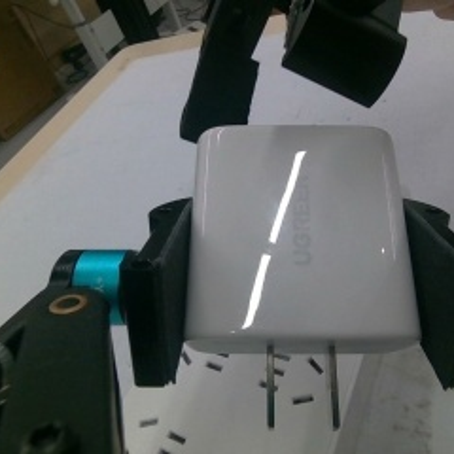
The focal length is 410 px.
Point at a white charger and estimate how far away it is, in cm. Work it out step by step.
Location: (299, 280)
Endpoints: (190, 277), (411, 277)
Apparent span = 411 - 190 = 221 px
Physical span ≈ 4.1 cm
Depth = focal length * physical span / apparent span = 410 * 4.1 / 221 = 7.6 cm
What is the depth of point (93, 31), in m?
2.13
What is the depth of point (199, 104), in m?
0.15
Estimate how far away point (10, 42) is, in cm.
218.8
